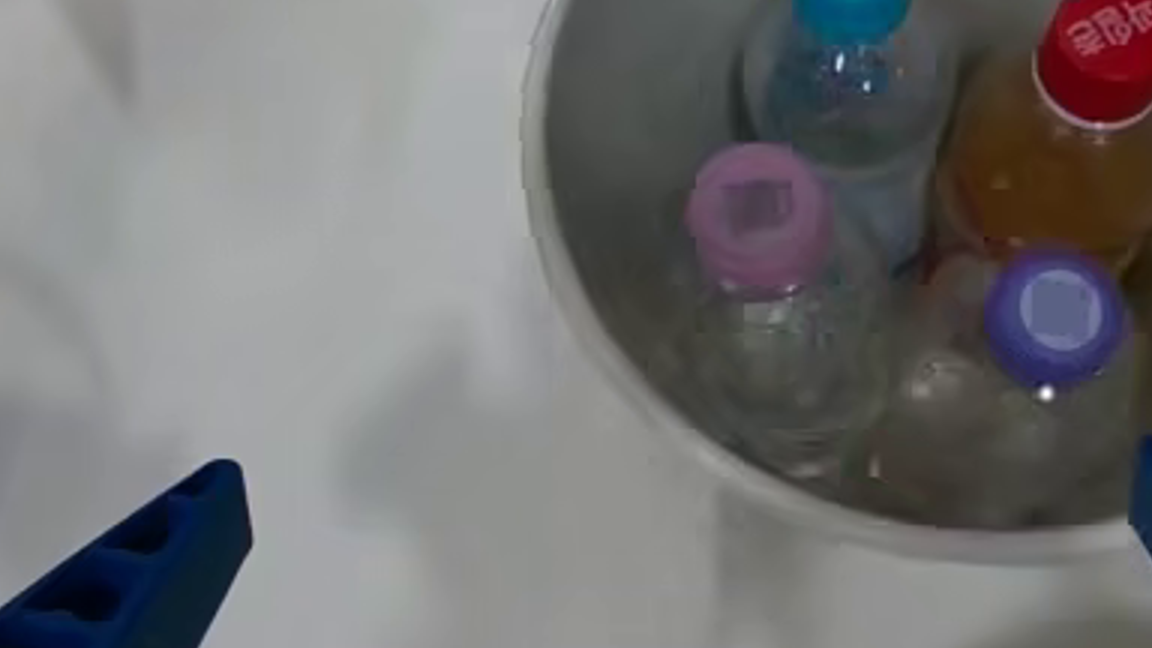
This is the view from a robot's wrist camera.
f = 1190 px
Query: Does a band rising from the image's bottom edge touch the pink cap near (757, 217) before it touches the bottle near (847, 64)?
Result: yes
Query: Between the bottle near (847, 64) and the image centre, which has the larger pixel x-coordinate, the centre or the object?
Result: the object
